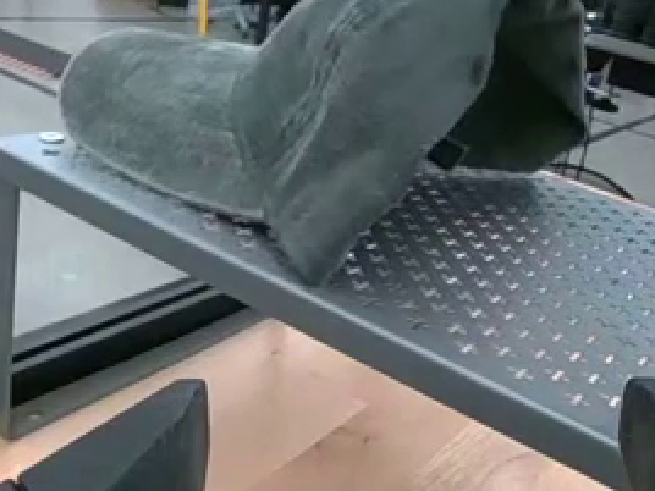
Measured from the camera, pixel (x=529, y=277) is 27.9 centimetres away.
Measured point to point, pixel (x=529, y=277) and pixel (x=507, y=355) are 6.0 centimetres apart.
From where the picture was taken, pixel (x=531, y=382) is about 21.5 centimetres away.
